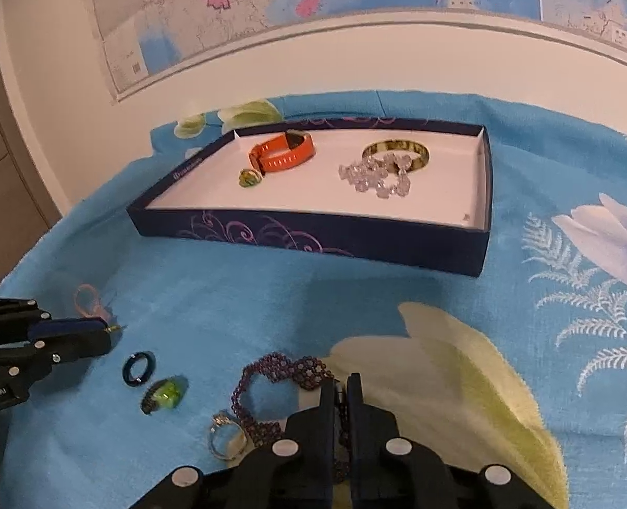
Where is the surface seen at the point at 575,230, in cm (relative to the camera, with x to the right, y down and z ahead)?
(18.5, -2.7, 17.3)

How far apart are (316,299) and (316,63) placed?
35.8 centimetres

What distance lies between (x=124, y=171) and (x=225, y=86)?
237mm

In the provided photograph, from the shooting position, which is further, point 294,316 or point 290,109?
point 290,109

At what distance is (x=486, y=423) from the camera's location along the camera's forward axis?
0.322 ft

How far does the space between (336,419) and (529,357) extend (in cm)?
9.3

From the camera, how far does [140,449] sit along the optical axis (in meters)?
0.12

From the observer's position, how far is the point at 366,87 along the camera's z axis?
0.38 meters

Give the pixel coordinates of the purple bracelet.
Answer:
(279, 382)

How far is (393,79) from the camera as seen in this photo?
35.4 centimetres

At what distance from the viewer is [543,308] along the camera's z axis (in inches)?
5.25

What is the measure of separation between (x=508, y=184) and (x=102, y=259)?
0.38 m

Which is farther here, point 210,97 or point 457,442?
point 210,97

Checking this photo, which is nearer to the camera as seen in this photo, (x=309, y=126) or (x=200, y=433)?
(x=200, y=433)

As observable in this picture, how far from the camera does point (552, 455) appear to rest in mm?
77

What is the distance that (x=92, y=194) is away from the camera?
472 mm

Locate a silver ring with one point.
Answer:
(228, 439)

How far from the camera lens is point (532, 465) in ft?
0.25

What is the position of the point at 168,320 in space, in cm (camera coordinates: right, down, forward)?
(-9.3, 3.8, 18.5)
